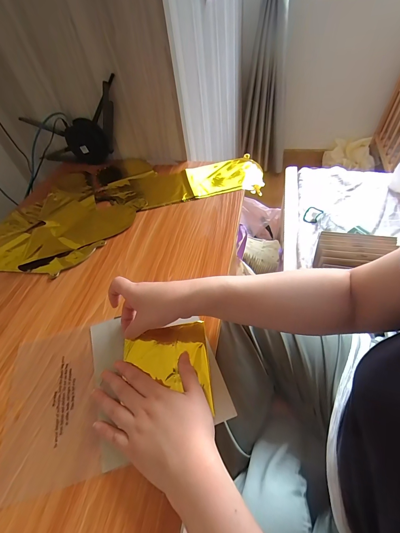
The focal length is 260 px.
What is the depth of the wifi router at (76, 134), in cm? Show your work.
Opposite edges: (18, 119), (113, 119)
True span ≈ 25.4 cm
Span in the image = 113 − 18 = 95 px
Distance = focal length × true span ÷ span in the image = 260 × 25.4 ÷ 95 = 69.5 cm
